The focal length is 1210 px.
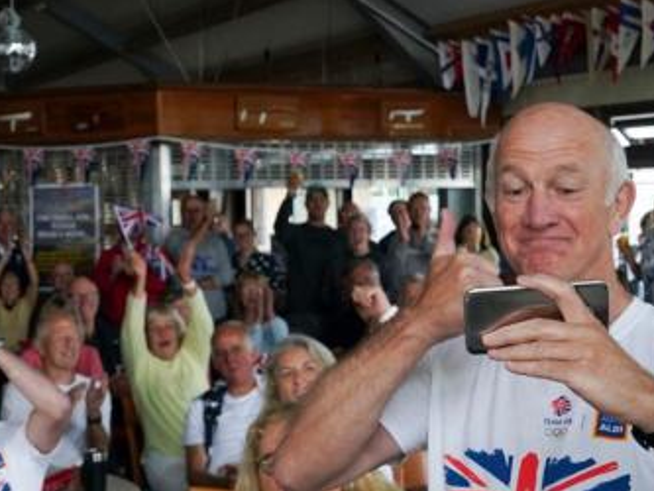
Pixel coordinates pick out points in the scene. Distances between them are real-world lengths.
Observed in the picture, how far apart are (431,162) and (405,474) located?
8416 mm

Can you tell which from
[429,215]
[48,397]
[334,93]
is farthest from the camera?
[334,93]

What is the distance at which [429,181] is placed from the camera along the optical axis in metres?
12.4

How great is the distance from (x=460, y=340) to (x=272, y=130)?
9933mm

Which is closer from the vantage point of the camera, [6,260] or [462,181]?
[6,260]

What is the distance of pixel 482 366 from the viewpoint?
1517 mm

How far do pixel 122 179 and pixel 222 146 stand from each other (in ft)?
3.22

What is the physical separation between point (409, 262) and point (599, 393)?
7681 millimetres

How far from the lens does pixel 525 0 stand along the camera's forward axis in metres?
10.3

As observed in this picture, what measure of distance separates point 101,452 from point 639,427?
309 centimetres

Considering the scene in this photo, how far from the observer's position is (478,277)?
1.32 metres

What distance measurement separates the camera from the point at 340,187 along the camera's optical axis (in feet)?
40.2

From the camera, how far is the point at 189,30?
44.8 ft

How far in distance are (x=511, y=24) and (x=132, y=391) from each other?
244 inches

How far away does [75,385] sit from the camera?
14.7 ft

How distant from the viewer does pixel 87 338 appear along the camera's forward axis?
6374 mm

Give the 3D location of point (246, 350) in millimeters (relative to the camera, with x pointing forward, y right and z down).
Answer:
(4772, -321, 415)

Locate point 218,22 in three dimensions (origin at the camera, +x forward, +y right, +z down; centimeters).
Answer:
(1320, -118, -241)

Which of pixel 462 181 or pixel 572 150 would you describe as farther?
pixel 462 181

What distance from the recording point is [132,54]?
14688 millimetres

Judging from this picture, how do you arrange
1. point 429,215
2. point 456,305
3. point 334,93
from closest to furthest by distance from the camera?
point 456,305 → point 429,215 → point 334,93

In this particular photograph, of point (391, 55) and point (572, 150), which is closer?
point (572, 150)

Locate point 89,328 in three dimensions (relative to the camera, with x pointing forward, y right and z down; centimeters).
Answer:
(629, -125, 44)
